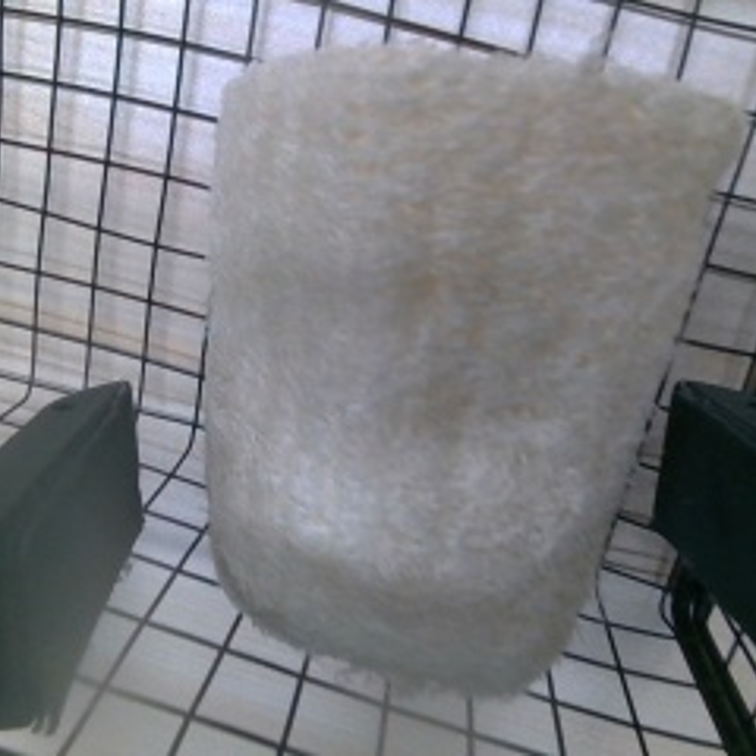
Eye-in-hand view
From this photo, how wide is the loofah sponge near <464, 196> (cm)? 5.3 cm
